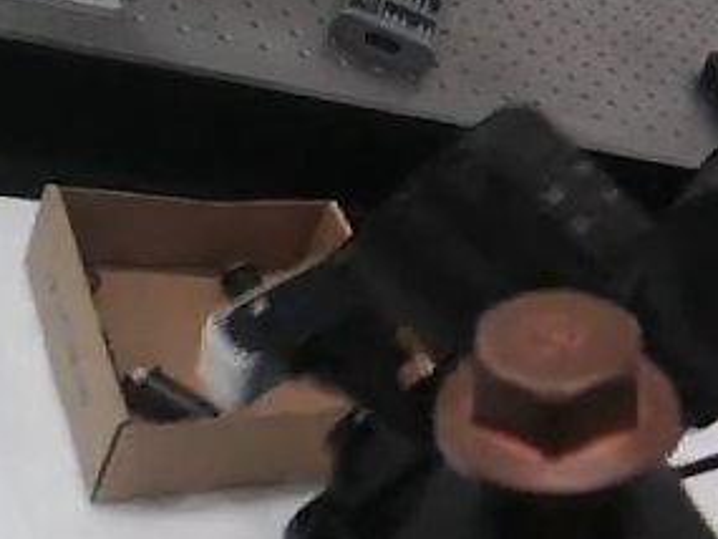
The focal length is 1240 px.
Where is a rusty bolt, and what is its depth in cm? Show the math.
Pixel: (555, 409)
Edges: (442, 392), (673, 392)
Span in pixels = 673 − 442 = 231 px
Physical span ≈ 1.8 cm
Distance = focal length × physical span / span in pixels = 1240 × 1.8 / 231 = 9.7 cm
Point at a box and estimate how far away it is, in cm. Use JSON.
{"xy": [124, 268], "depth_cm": 61.3}
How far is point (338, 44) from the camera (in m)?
0.781
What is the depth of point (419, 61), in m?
0.794
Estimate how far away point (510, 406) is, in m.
0.090
